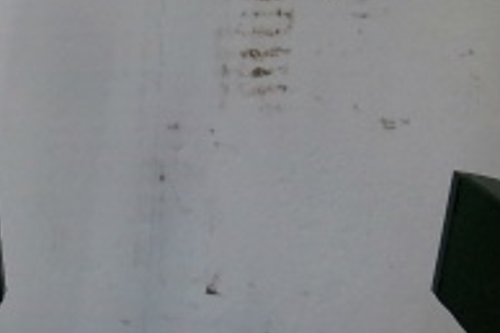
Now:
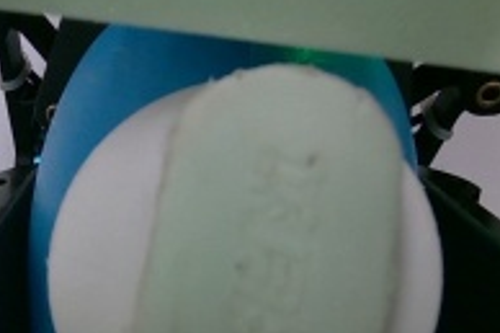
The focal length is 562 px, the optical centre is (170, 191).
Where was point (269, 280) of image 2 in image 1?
out of view
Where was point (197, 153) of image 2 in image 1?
out of view
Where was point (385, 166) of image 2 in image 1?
out of view
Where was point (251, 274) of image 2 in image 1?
out of view
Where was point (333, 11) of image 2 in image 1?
out of view
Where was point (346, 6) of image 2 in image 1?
out of view
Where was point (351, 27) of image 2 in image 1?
out of view
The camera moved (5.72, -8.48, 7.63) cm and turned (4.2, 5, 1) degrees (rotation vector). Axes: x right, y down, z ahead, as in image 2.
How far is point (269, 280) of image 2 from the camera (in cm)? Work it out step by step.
Match in image 1: out of view, so can't triangulate
Depth ≈ 6.2 cm
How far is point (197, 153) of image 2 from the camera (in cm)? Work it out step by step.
Match in image 1: out of view, so can't triangulate
Depth ≈ 6.3 cm
